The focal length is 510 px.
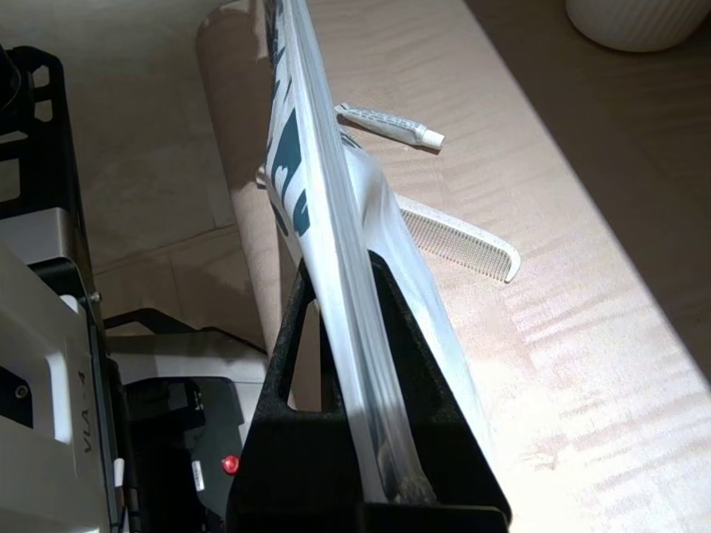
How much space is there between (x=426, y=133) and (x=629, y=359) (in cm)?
17.1

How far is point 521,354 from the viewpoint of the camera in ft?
0.909

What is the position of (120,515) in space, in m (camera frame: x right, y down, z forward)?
(-0.165, 0.175, 0.341)

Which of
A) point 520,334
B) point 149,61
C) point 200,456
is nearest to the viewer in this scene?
point 520,334

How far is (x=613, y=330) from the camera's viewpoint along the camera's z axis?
11.22 inches

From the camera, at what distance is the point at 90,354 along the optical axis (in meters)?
0.381

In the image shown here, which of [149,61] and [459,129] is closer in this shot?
[459,129]

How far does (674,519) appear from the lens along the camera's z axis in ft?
0.799

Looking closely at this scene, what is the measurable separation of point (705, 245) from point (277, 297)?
0.800ft

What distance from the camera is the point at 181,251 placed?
3.747 feet

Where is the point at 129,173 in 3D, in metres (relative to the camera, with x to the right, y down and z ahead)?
(-0.577, -0.239, 1.258)

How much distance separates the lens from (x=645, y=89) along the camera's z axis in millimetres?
367

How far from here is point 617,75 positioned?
0.373 m

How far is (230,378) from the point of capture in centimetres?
76.7

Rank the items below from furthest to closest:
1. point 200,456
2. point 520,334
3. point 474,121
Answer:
point 200,456 > point 474,121 > point 520,334

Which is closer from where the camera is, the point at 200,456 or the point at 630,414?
the point at 630,414

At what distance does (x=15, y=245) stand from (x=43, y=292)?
106 mm

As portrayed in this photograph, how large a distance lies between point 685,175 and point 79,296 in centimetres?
43.7

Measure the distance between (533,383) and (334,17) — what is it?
0.981 ft

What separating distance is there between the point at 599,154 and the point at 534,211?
6.3 cm

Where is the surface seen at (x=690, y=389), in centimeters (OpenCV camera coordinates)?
(16.5, 6.1, 27.2)

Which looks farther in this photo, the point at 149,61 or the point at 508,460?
the point at 149,61

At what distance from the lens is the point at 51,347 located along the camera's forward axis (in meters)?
0.313
